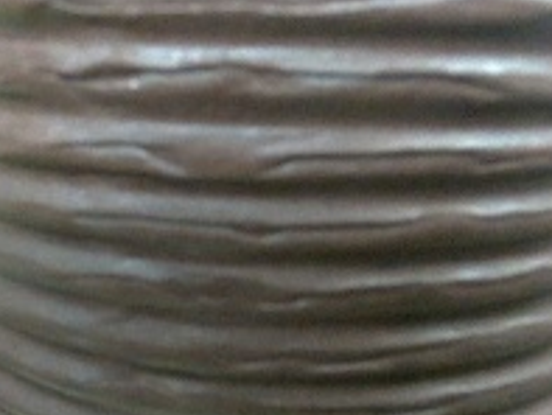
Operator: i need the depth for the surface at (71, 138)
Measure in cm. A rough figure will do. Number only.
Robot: 5
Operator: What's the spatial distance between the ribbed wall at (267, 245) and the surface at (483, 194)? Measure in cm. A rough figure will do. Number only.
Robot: 2
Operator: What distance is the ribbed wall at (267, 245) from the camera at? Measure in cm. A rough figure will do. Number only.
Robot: 5
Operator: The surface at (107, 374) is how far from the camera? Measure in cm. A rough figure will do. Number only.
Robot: 5
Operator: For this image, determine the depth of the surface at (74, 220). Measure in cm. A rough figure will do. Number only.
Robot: 5
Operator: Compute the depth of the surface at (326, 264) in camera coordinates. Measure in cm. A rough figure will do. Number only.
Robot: 5
